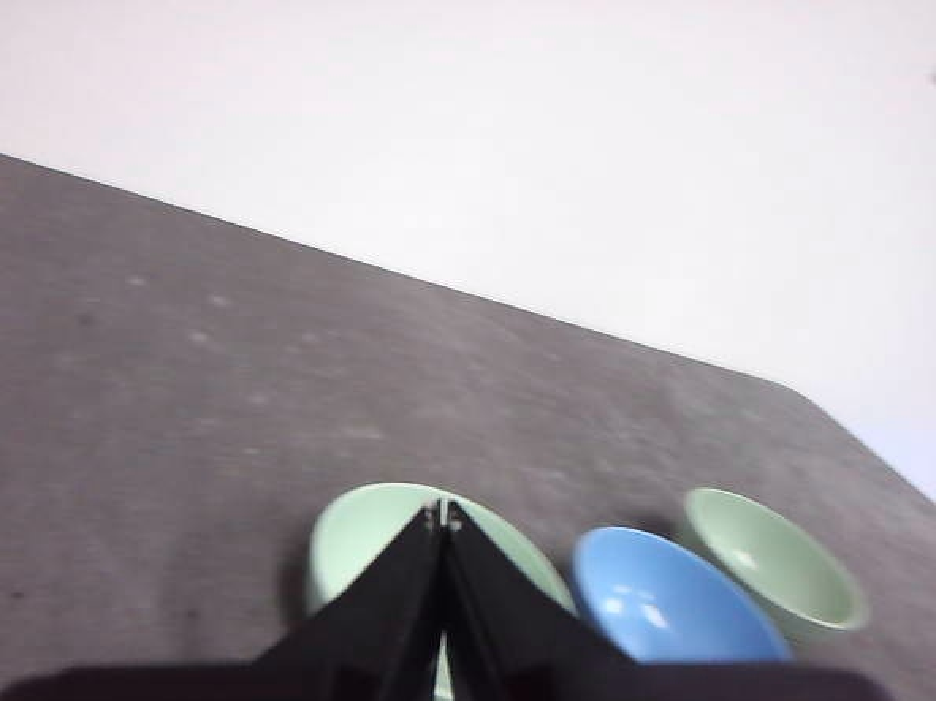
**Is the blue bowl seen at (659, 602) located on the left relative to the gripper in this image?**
no

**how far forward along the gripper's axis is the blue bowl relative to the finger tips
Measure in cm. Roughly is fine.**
~28 centimetres

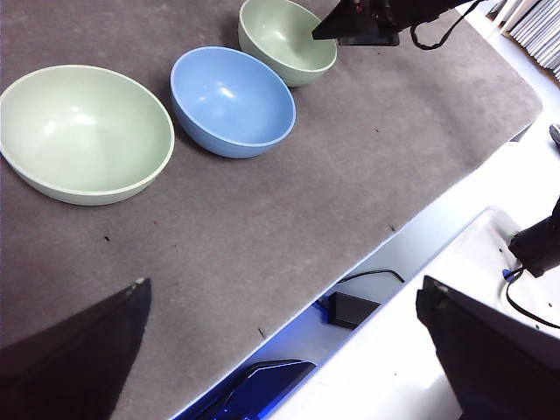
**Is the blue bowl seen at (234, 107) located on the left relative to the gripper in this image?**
yes

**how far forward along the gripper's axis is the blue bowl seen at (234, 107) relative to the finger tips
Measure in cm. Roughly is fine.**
~37 centimetres

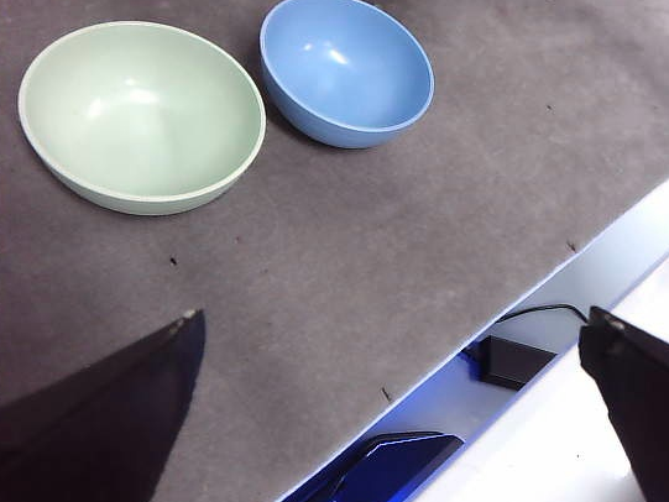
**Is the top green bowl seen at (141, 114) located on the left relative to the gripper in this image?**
yes

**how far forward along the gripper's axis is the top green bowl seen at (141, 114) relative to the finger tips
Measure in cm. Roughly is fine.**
~28 centimetres

